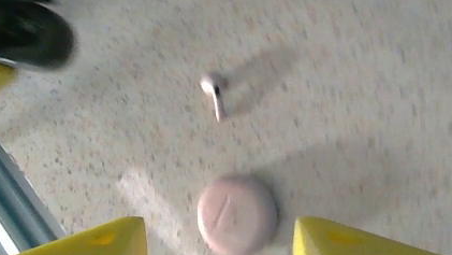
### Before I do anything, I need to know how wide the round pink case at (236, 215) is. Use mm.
50 mm or so.

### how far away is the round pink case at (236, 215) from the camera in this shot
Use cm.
The camera is 24.8 cm from the round pink case at (236, 215).

